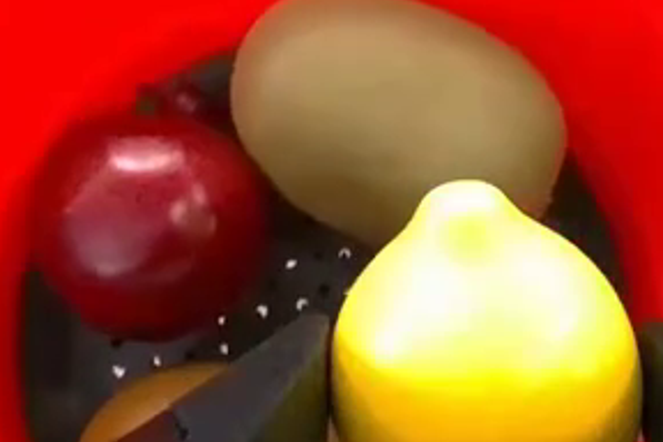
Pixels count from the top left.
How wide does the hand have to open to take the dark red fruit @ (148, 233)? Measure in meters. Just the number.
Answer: 0.042
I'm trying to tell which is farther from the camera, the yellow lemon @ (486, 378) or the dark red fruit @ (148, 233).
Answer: dark red fruit
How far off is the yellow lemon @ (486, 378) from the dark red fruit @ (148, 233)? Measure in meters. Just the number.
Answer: 0.080
